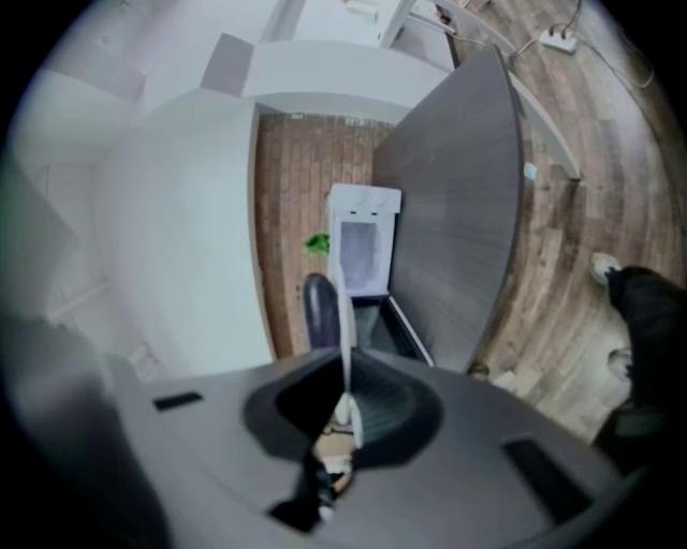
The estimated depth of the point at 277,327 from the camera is 1.09 m.
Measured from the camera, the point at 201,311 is 0.84 m away.
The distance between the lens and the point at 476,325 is 0.26 m.
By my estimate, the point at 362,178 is 0.85 m from the camera.
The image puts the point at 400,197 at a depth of 0.55 m.
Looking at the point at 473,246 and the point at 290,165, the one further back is the point at 290,165.
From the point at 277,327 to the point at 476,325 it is 1.16 m.
